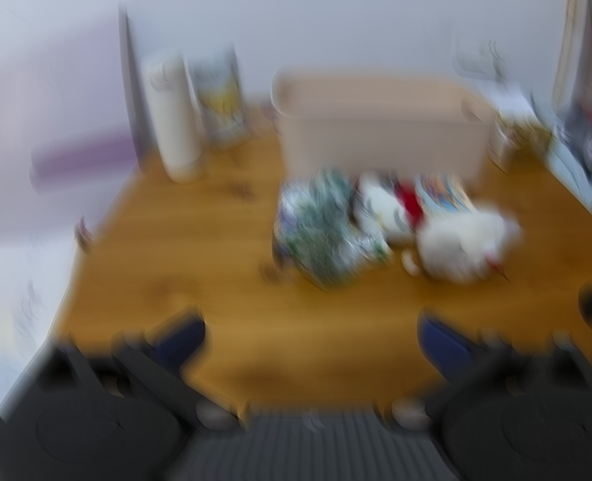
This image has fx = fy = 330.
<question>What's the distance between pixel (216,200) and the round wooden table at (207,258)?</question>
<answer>111 millimetres</answer>
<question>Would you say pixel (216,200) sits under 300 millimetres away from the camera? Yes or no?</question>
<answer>No.</answer>
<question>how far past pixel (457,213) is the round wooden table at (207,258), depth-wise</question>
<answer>About 49 millimetres.</answer>
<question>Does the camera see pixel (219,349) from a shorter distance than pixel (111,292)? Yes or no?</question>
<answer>Yes.</answer>
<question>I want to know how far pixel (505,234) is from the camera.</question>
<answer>I'd say 283 millimetres.</answer>
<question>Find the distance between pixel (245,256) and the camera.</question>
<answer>Roughly 349 millimetres from the viewpoint.</answer>
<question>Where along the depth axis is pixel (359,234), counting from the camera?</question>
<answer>Estimated at 338 millimetres.</answer>
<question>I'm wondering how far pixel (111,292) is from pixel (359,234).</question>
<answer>About 273 millimetres apart.</answer>
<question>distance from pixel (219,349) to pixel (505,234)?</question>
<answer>roughly 290 millimetres</answer>
